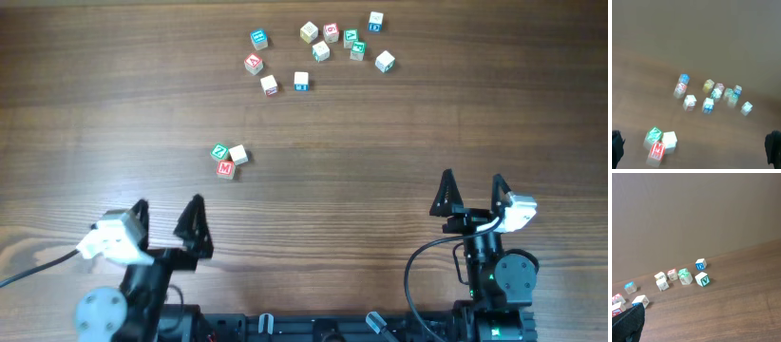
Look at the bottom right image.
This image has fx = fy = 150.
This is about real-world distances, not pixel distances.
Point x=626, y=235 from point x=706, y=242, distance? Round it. Approximately 12 in.
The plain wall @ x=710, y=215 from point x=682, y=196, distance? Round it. Approximately 5 in.
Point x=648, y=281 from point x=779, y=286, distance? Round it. Approximately 19 in.
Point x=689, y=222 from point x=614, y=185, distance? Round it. Approximately 11 in.
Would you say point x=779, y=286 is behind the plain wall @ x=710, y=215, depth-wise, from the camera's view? Nope.
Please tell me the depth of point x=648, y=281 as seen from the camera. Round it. Close to 25 in.
